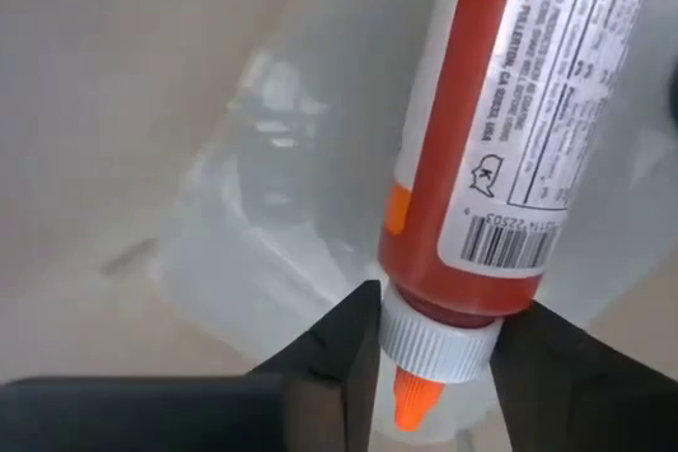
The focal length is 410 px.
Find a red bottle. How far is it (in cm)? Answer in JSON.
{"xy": [524, 50], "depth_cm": 6.5}
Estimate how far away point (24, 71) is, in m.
0.109
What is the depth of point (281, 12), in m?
0.102
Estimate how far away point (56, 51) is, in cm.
10.7
